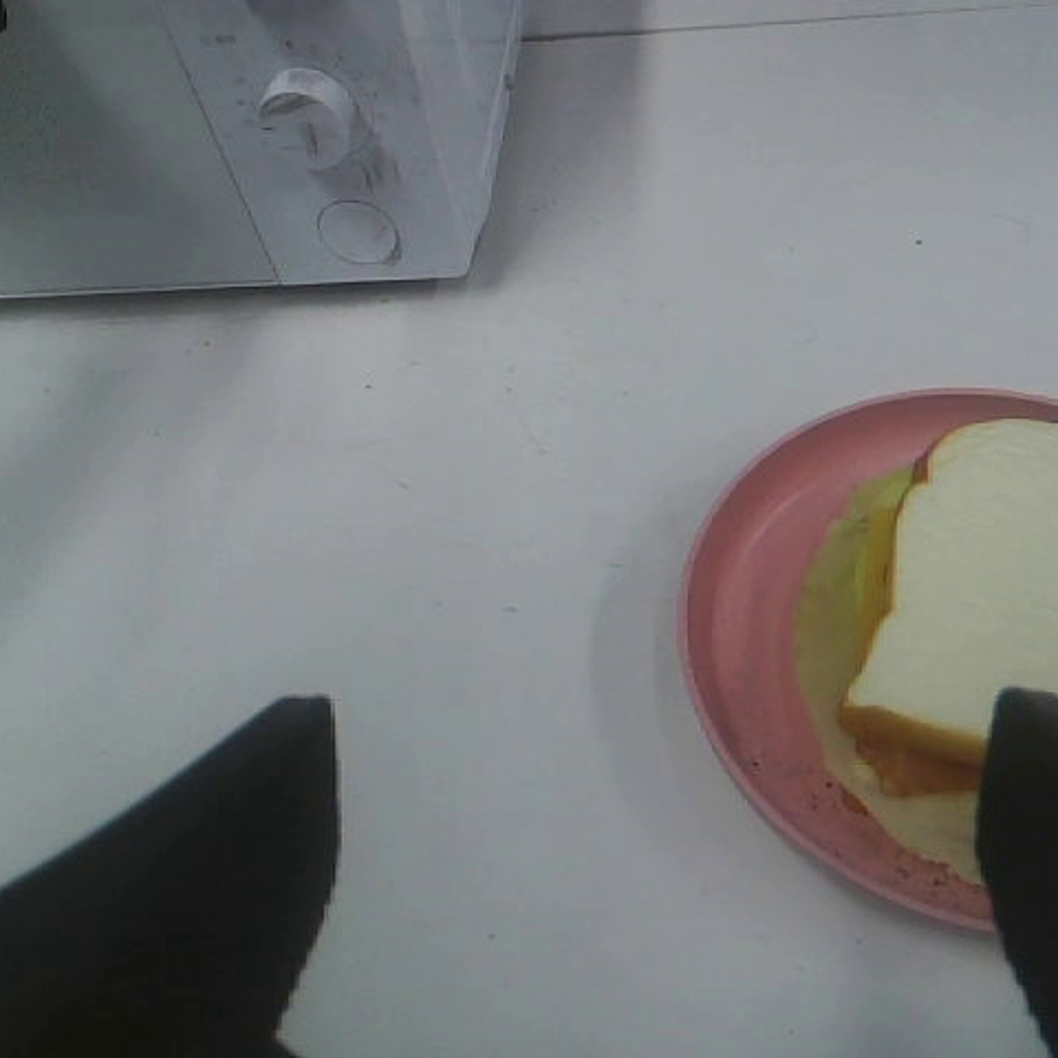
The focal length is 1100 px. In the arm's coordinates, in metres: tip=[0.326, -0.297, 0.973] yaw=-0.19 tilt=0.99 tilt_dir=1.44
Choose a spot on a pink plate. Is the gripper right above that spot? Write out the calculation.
Pink plate: pixel (730, 640)
Where the gripper would land: below the picture
Gap right in the picture ~ 0.013 m
Gap up in the picture ~ 0.142 m
Picture right, in the arm's axes = (cos(yaw), sin(yaw)) = (cos(-0.19), sin(-0.19)) = (0.982, -0.189)
Picture up, in the arm's axes = (-sin(yaw), cos(yaw)) = (0.189, 0.982)
Move = gap right * picture right + gap up * picture up = 0.013 * (0.982, -0.189) + 0.142 * (0.189, 0.982) = (0.040, 0.137) m
New position = tip + move = (0.326, -0.297) + (0.040, 0.137) = (0.366, -0.160) m
Length of the move = sqrt(0.040**2 + 0.137**2) = 0.143 m
Lined up (within 0.02 m)? 0.143 >= 0.02, so no
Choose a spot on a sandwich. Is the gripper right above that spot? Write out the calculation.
Sandwich: pixel (1056, 598)
Where the gripper would land: below the picture
Gap right in the picture ~ 0.116 m
Gap up in the picture ~ 0.128 m
Picture right, in the arm's axes = (cos(yaw), sin(yaw)) = (cos(-0.19), sin(-0.19)) = (0.982, -0.189)
Picture up, in the arm's axes = (-sin(yaw), cos(yaw)) = (0.189, 0.982)
Move = gap right * picture right + gap up * picture up = 0.116 * (0.982, -0.189) + 0.128 * (0.189, 0.982) = (0.138, 0.104) m
New position = tip + move = (0.326, -0.297) + (0.138, 0.104) = (0.464, -0.193) m
Length of the move = sqrt(0.138**2 + 0.104**2) = 0.173 m
Lined up (within 0.02 m)? 0.173 >= 0.02, so no
